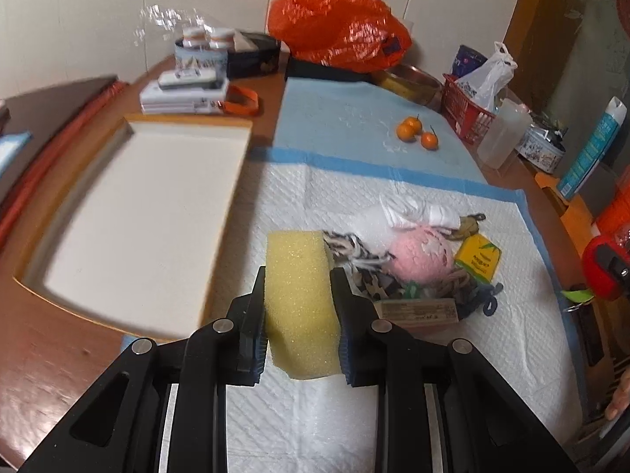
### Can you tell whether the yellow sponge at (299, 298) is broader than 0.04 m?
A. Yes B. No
B. No

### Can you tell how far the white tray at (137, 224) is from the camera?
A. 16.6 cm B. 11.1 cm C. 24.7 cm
C. 24.7 cm

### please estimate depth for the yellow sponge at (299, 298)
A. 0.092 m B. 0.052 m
A. 0.092 m

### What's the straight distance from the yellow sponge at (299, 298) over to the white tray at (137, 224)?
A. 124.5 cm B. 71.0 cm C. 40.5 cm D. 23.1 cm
D. 23.1 cm

